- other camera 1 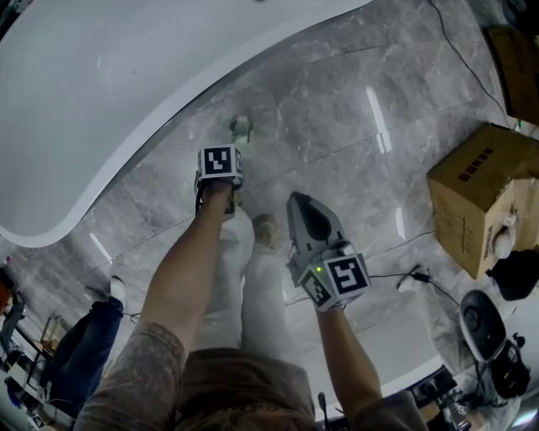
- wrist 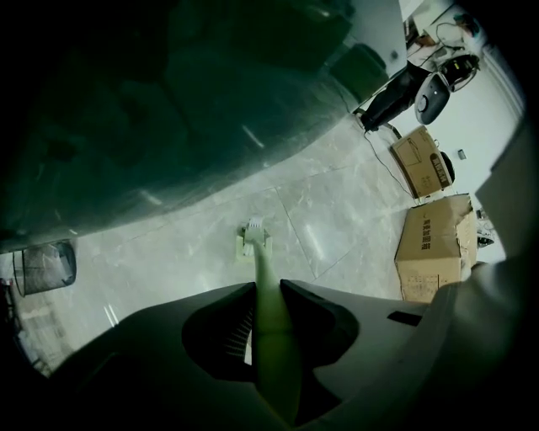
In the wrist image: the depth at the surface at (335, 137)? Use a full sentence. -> The camera sees the surface at (335, 137) at a depth of 0.734 meters.
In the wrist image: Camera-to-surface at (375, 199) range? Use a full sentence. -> The depth of the surface at (375, 199) is 0.718 meters.
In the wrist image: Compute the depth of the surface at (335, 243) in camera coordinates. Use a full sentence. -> The camera's distance to the surface at (335, 243) comes out to 0.527 meters.
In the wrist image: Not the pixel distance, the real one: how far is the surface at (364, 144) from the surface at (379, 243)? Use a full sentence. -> The straight-line distance between the surface at (364, 144) and the surface at (379, 243) is 0.856 meters.
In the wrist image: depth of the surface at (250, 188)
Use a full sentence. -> The camera's distance to the surface at (250, 188) comes out to 0.464 meters.
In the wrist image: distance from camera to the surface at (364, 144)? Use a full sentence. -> The camera sees the surface at (364, 144) at a depth of 0.880 meters.
